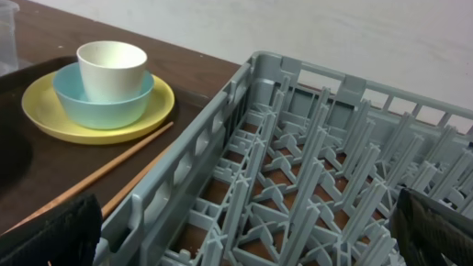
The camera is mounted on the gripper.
Tell me which is closer to the gripper: the chopstick seen at x=100, y=172 or the small white cup seen at x=112, y=60. Answer in JSON. -> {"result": "chopstick"}
If the hand keeps moving straight where it points, how far until the fingertips are level with the light blue bowl seen at x=100, y=116? In inches, please. Roughly is fine. Answer in JSON. -> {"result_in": 9}
How far do I need to slide sideways to line up with the light blue bowl seen at x=100, y=116? In inches, please. Roughly is fine. Answer in JSON. Positive means right. -> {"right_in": -7}
